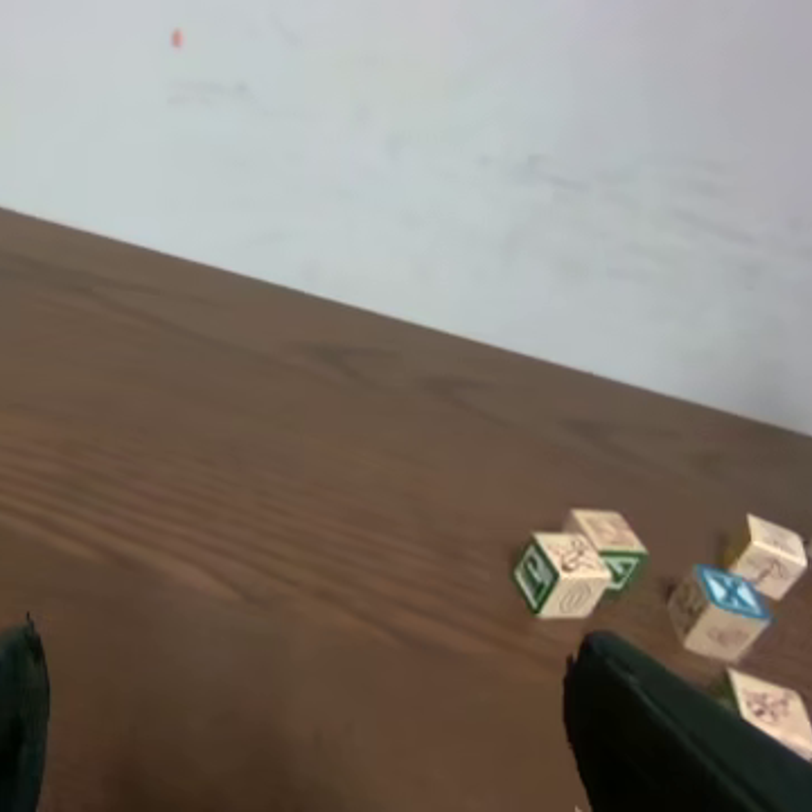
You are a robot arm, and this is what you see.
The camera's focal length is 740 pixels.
Question for the scene: gripper goes 490 millimetres ahead in its facing direction — is the green-edged block at (537,576) still beyond it?
(A) No
(B) Yes
A
Lateral offset, tool tip to the white block at (768,562)?
(A) right 249 millimetres
(B) left 249 millimetres
A
Along the gripper's forward direction, how far do the fingertips have left to the white block at (768,562)?
(A) 81 millimetres
(B) 142 millimetres
(C) 46 millimetres
(D) 248 millimetres
D
Relative to the gripper, is the green-edged block at (537,576) on the left?
(A) No
(B) Yes
A
